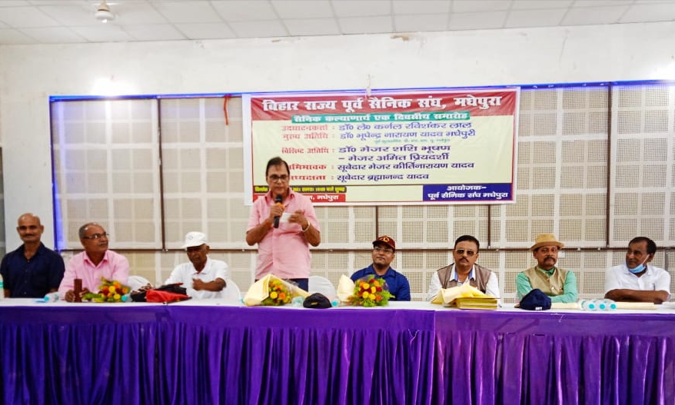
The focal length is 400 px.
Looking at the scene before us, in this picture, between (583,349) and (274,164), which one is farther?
(274,164)

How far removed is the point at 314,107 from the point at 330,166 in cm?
62

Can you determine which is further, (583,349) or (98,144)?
(98,144)

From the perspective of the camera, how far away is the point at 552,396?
1.98 meters

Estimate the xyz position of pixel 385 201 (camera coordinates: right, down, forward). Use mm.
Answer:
(496, -8, 4086)

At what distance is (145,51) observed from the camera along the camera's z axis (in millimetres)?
4223

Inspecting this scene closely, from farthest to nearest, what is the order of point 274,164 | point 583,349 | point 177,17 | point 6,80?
point 6,80
point 177,17
point 274,164
point 583,349

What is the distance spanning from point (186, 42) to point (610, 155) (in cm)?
446

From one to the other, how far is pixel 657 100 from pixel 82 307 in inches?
200

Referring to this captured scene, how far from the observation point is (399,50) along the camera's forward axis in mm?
4020

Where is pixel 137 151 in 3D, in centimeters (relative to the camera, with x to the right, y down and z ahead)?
(-216, -55, 426)

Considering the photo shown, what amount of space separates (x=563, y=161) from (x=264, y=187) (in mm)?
3051

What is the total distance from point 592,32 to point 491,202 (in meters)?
1.91

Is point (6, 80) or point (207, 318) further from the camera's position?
point (6, 80)

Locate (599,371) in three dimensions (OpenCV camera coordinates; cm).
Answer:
(128, 83, 193)

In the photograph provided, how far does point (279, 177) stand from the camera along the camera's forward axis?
9.27 feet

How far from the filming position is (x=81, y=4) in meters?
3.44

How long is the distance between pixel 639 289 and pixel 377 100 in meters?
2.74

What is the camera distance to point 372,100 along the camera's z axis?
4.04m

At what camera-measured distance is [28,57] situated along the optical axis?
14.2ft

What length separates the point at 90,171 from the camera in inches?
169

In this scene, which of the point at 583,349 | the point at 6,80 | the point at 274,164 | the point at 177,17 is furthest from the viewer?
the point at 6,80

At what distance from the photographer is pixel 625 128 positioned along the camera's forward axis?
12.7 ft
